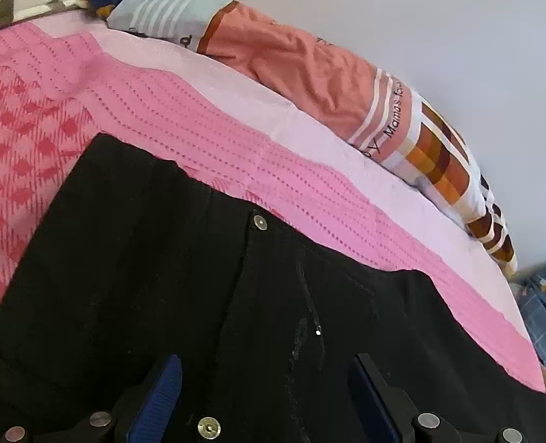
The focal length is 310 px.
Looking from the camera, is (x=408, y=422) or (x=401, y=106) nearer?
(x=408, y=422)

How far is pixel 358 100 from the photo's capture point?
46.6 cm

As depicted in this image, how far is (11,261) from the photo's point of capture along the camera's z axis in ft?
0.39

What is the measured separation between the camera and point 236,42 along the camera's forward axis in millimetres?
422

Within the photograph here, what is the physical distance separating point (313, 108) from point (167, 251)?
0.40 metres

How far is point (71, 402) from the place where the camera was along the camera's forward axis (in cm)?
7.8

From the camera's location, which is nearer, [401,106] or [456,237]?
[401,106]

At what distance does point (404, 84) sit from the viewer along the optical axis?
51.8cm

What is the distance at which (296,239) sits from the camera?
0.659 feet

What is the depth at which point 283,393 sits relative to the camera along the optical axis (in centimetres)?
13.7

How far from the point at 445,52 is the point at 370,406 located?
0.69 m

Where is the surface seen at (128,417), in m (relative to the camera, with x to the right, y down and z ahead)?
(-0.039, 0.051, 0.064)

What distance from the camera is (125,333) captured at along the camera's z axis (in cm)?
10.8

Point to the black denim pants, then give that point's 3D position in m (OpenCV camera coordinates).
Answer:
(171, 297), at (-0.045, 0.033, 0.129)

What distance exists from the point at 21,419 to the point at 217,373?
8.7 centimetres

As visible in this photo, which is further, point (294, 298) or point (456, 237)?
point (456, 237)

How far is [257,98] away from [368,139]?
200 millimetres

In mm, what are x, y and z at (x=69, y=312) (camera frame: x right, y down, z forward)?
(-78, 32, 96)
